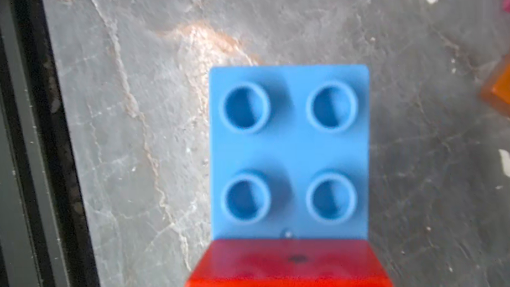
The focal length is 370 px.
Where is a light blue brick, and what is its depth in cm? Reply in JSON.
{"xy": [287, 154], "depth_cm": 7.3}
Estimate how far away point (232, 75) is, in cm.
7.3
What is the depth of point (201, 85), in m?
0.17
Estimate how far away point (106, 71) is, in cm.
17.6
